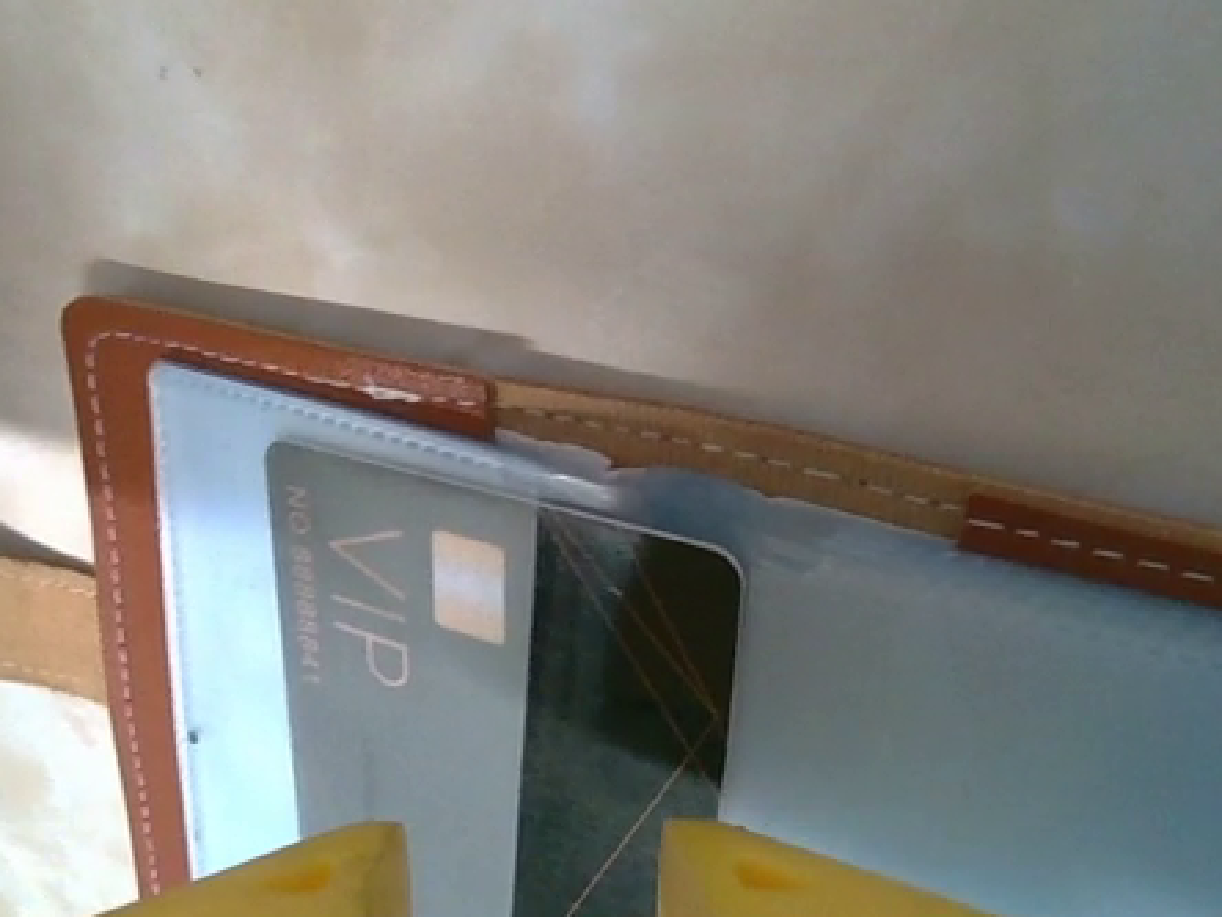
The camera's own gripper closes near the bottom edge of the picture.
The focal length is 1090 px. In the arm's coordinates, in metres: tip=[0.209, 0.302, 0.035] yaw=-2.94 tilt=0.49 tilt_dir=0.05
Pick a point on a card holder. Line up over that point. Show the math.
Card holder: pixel (1113, 725)
Going straight down, the gripper lands at: (619, 757)
Offset right in the image ≈ 0.041 m
Offset up in the image ≈ 0.015 m
Image right, in the arm's axes = (cos(yaw), sin(yaw)) = (cos(-2.94), sin(-2.94)) = (-0.980, -0.200)
Image up, in the arm's axes = (-sin(yaw), cos(yaw)) = (0.200, -0.980)
Move = offset right × image right + offset up × image up = 0.041 × (-0.980, -0.200) + 0.015 × (0.200, -0.980) = (-0.037, -0.023) m
Target = tip + move = (0.209, 0.302) + (-0.037, -0.023) = (0.172, 0.279) m
Length of the move = √((-0.037)² + (-0.023)²) = 0.044 m
Already lined up (within 0.02 m)? 0.044 ≥ 0.02, so no
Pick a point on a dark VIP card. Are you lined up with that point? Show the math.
Dark VIP card: pixel (507, 670)
Going straight down, the gripper lands at: (619, 757)
Offset right in the image ≈ -0.013 m
Offset up in the image ≈ 0.007 m
Image right, in the arm's axes = (cos(yaw), sin(yaw)) = (cos(-2.94), sin(-2.94)) = (-0.980, -0.200)
Image up, in the arm's axes = (-sin(yaw), cos(yaw)) = (0.200, -0.980)
Move = offset right × image right + offset up × image up = -0.013 × (-0.980, -0.200) + 0.007 × (0.200, -0.980) = (0.014, -0.004) m
Target = tip + move = (0.209, 0.302) + (0.014, -0.004) = (0.223, 0.298) m
Length of the move = √(0.014² + (-0.004)²) = 0.015 m
Lined up (within 0.02 m)? 0.015 < 0.02, so yes
